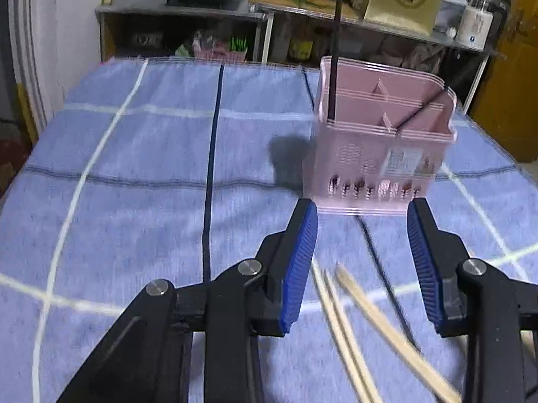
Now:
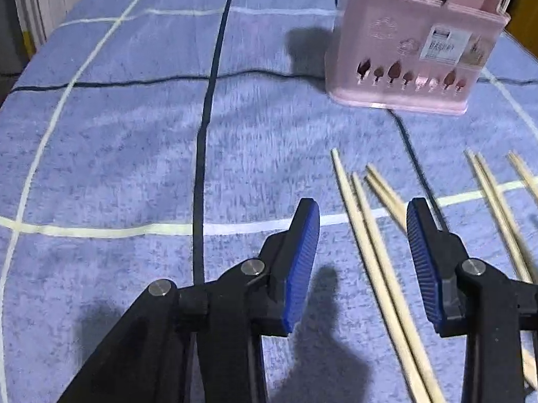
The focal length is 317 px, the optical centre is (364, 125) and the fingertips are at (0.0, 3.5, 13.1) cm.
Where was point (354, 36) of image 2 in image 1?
[325, 160]
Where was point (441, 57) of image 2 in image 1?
[398, 173]
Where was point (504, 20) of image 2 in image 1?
[453, 136]
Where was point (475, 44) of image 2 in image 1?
[427, 160]
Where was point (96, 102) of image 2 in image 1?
[110, 199]
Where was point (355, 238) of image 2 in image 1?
[326, 320]
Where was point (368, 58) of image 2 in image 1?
[337, 175]
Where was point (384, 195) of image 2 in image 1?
[350, 288]
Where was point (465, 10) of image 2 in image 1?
[416, 135]
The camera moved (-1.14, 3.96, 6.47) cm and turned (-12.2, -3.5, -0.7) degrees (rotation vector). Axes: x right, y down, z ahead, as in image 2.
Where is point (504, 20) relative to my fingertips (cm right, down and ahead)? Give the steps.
Same point in image 1: (453, 136)
Lens distortion: too large to triangulate
Depth: about 24.8 cm
Right of the camera: about 12.3 cm
Down from the camera: about -9.2 cm
From the fingertips = (right, down, depth) - fingertips = (12.3, -9.2, 24.8) - (0.0, 3.5, 13.1) = (12.3, -12.7, 11.7) cm
Between the fingers? no
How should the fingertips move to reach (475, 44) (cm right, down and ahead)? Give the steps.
Same point in image 1: (427, 160)
Lens distortion: too large to triangulate
Depth: about 26.4 cm
Right of the camera: about 9.9 cm
Down from the camera: about -7.2 cm
From the fingertips = (right, down, depth) - fingertips = (9.9, -7.2, 26.4) - (0.0, 3.5, 13.1) = (9.9, -10.7, 13.3) cm
Between the fingers? no
